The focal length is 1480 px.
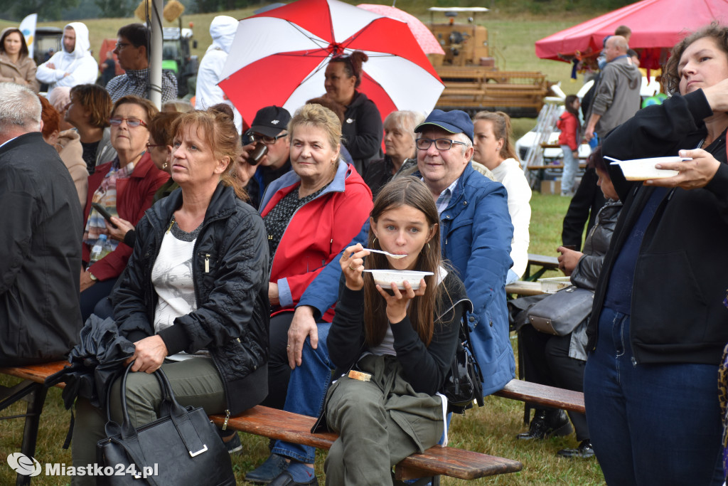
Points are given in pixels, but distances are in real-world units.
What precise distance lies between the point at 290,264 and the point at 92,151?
14.6 feet

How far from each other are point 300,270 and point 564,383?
1604 millimetres

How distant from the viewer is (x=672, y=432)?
4.21m

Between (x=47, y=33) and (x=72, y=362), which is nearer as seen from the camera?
(x=72, y=362)

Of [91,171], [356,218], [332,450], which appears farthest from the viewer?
[91,171]

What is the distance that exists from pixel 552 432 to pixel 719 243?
4738 millimetres

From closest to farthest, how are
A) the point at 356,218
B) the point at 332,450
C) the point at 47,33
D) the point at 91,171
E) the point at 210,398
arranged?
the point at 332,450 < the point at 210,398 < the point at 356,218 < the point at 91,171 < the point at 47,33

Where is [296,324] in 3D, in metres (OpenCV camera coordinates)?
(-0.32, 0.38, 6.96)

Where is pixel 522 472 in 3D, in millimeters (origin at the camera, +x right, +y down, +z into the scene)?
(828, 1202, 7750)

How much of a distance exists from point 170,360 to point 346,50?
697 cm

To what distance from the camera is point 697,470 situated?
13.8 ft

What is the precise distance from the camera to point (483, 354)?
21.8 feet

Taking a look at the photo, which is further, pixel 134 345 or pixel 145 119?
pixel 145 119

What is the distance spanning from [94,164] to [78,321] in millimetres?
4870

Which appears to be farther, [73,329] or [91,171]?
[91,171]

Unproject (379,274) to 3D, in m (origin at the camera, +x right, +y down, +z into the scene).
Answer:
(0.05, 0.10, 4.91)

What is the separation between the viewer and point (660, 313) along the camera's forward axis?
4117mm

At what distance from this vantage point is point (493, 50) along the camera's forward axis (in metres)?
59.6

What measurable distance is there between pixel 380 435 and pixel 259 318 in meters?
1.44

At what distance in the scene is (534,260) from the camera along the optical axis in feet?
40.7

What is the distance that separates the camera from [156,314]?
21.8ft

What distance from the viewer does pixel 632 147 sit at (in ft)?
14.6

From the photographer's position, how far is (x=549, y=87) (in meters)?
45.7
